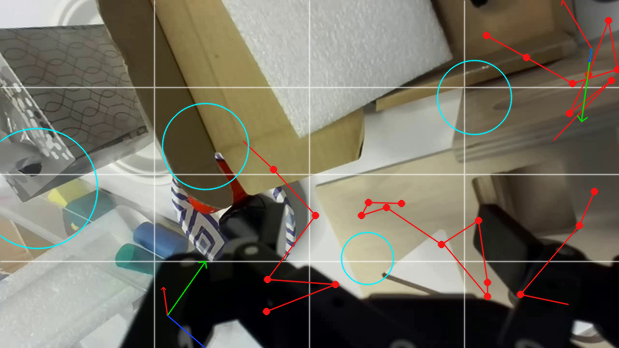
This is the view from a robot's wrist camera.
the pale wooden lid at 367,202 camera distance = 187 mm
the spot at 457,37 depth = 253 mm
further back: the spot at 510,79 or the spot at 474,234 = The spot at 510,79
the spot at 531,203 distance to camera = 160 mm
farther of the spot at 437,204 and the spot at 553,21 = The spot at 553,21
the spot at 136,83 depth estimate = 222 mm
